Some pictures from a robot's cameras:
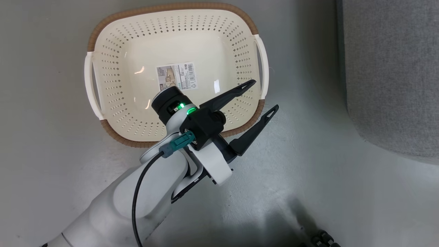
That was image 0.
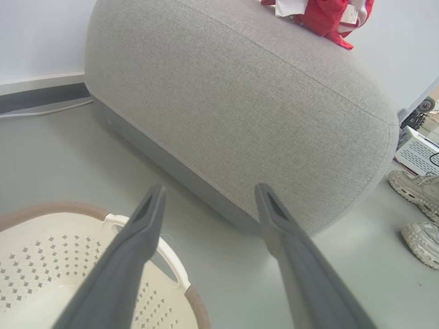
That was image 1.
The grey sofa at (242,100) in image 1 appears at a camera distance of 12.5 in.
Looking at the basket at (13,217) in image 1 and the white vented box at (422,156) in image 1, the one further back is the white vented box.
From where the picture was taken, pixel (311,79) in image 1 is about 11.5 in away.
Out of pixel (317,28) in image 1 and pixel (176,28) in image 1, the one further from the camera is pixel (317,28) in image 1.
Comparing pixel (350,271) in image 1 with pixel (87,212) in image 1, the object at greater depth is pixel (350,271) in image 1.
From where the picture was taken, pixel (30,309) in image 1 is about 10.4 in away.
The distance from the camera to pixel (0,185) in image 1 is 14.6 in.
